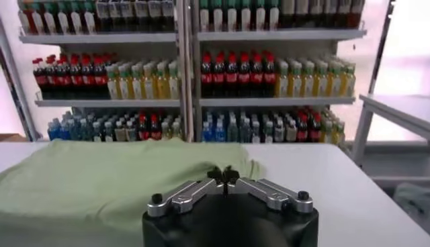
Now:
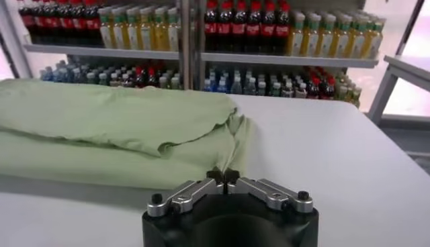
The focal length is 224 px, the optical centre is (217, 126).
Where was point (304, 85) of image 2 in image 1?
[294, 122]
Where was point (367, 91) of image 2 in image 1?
[350, 123]
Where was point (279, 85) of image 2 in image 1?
[271, 124]
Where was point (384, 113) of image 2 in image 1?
[368, 140]
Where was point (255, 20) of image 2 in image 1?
[246, 69]
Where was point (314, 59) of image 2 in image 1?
[299, 99]
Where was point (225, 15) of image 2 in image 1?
[219, 66]
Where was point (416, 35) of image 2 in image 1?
[383, 73]
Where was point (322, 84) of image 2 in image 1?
[309, 121]
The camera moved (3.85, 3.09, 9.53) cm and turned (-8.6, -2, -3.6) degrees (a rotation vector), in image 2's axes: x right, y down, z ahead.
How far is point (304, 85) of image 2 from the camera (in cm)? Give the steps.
In image 1: (294, 122)
Lens distortion: small
Without the rotation = (294, 122) rotated by (8.6, 2, 3.6) degrees = (305, 93)
Parallax in y = 93 − 85 = 8 px, too small to triangulate
Estimated depth ≈ 117.0 cm
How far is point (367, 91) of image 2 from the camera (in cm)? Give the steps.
In image 1: (350, 123)
Lens distortion: small
Without the rotation = (350, 123) rotated by (8.6, 2, 3.6) degrees = (363, 98)
Parallax in y = 98 − 91 = 7 px, too small to triangulate
Estimated depth ≈ 158.2 cm
